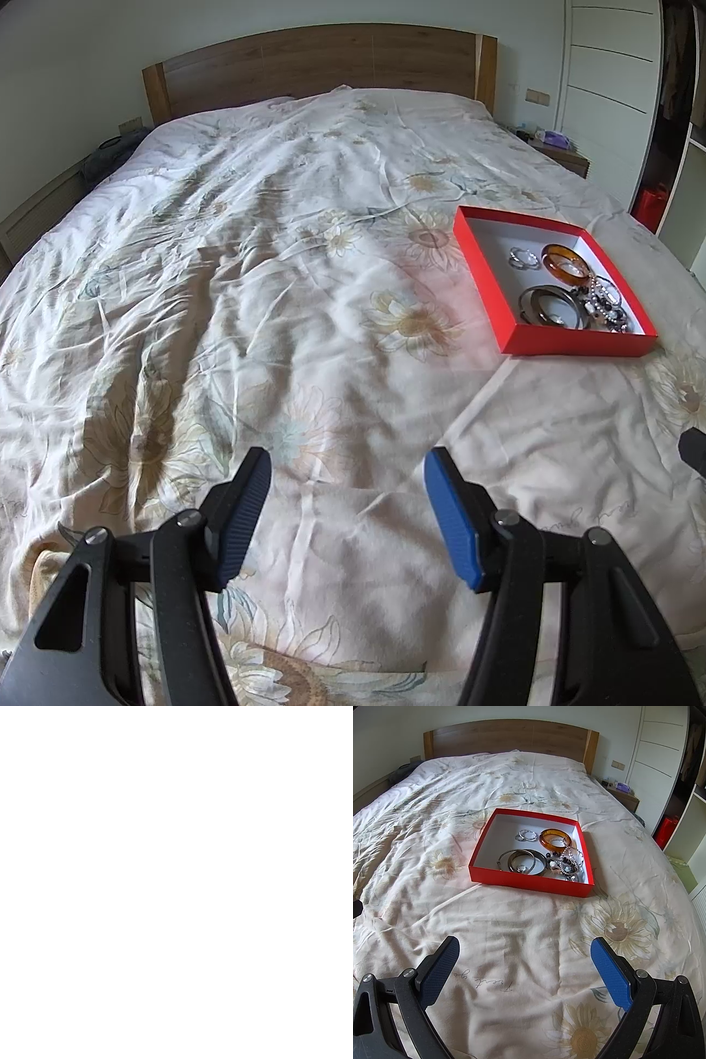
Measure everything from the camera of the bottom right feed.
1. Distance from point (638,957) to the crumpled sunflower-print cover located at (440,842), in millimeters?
about 456 mm
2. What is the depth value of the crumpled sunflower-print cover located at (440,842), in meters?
about 0.342 m
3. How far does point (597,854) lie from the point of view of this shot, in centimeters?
about 34.8 cm
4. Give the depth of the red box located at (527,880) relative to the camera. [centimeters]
about 25.8 cm
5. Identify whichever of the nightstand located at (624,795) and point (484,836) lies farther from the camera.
the nightstand located at (624,795)
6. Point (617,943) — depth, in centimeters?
about 22.2 cm
